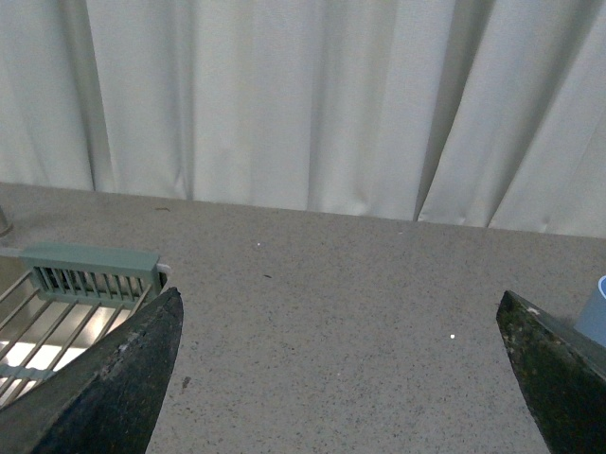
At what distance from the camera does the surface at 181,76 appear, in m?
Close to 0.565 m.
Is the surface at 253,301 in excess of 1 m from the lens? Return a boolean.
False
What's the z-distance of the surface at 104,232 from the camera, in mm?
Depth: 574 mm.
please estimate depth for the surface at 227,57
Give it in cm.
Roughly 53.6 cm.
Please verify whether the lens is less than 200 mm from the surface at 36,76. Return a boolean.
False
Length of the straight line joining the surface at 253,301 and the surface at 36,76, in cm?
It's about 47.2 cm.
